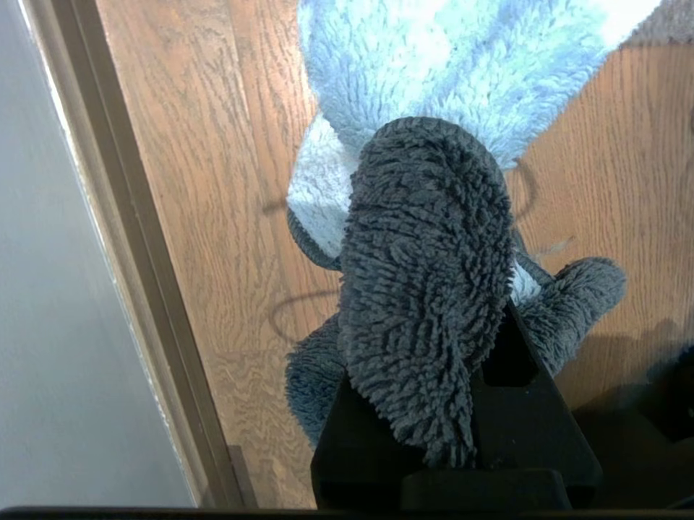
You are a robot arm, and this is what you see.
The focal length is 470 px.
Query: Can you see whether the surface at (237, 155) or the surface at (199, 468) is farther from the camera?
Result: Looks like the surface at (199, 468).
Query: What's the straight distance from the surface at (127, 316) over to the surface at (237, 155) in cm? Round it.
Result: Around 19 centimeters.
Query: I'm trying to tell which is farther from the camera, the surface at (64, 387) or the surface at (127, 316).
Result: I'd go with the surface at (127, 316).
